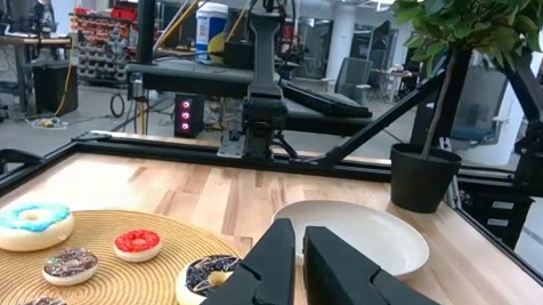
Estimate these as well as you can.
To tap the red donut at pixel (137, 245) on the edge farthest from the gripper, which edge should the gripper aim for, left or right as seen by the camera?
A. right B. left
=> B
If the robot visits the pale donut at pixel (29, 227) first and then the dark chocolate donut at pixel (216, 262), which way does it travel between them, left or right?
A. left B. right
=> B
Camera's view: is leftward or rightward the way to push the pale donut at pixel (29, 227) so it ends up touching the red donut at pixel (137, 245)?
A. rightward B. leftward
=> A
